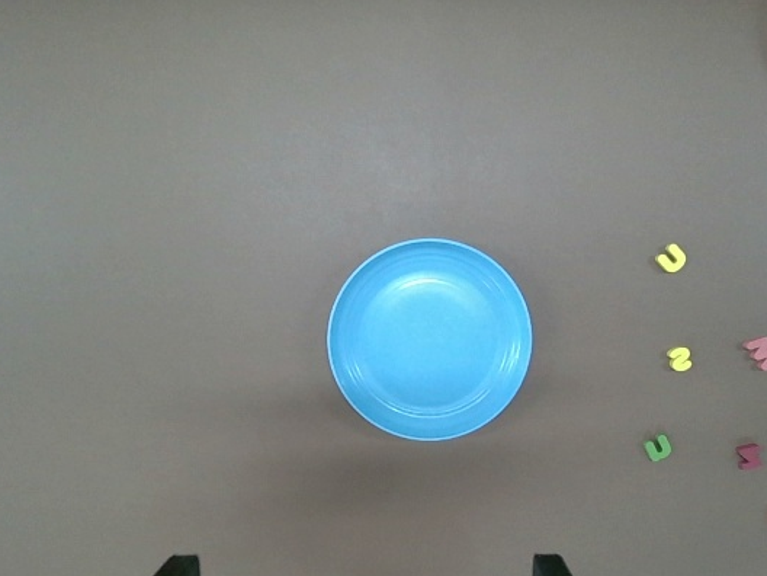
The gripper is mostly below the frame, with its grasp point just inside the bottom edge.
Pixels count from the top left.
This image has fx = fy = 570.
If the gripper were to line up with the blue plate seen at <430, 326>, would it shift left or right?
right

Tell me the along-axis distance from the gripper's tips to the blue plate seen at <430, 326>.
0.405 meters

